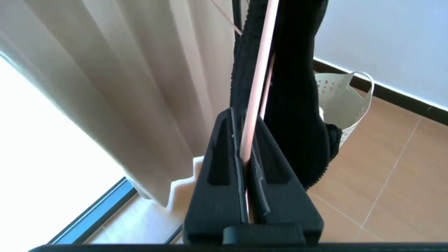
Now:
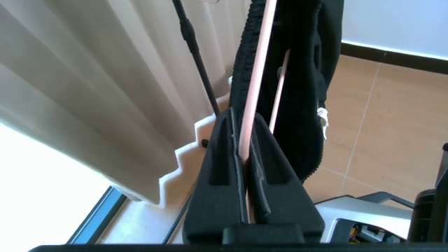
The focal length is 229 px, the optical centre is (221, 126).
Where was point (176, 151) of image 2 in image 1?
[194, 159]
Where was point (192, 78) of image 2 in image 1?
[227, 92]
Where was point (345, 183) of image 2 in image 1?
[360, 234]
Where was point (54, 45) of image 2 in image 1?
[113, 39]
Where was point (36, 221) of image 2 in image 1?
[50, 195]
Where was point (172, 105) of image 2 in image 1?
[202, 114]
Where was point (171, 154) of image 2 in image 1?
[189, 161]
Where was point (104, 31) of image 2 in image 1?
[159, 34]
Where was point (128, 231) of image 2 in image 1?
[130, 226]
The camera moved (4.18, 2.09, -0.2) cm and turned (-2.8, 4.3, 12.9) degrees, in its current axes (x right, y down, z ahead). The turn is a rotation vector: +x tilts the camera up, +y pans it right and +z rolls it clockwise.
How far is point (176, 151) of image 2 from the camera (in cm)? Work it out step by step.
Match in image 1: (194, 159)
Lens distortion: small
Corrected for the turn = (194, 159) rotated by (2.8, -4.3, -12.9) degrees = (184, 155)
Shift in x = 184 − 176 = 8 px, too small to triangulate
Estimated depth ≈ 128.4 cm
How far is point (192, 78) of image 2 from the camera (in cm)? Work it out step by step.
Match in image 1: (227, 92)
Lens distortion: small
Corrected for the turn = (227, 92) rotated by (2.8, -4.3, -12.9) degrees = (201, 82)
Shift in x = 201 − 192 = 9 px, too small to triangulate
Estimated depth ≈ 110.8 cm
